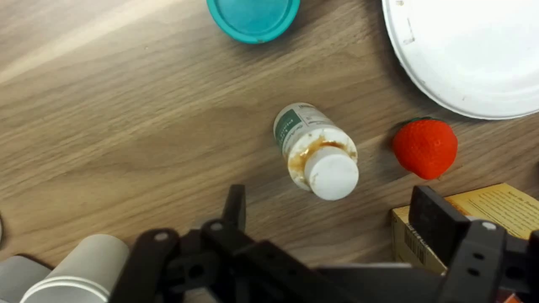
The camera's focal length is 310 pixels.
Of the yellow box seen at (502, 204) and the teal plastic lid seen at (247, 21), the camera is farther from the yellow box.
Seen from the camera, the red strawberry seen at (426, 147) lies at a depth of 22.2 cm.
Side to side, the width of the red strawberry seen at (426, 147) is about 4.3 cm.
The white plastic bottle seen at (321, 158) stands 9.5 cm high.
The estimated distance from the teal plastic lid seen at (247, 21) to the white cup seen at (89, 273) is 19.8 cm.
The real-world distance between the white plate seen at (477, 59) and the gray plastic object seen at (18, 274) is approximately 39.7 cm.
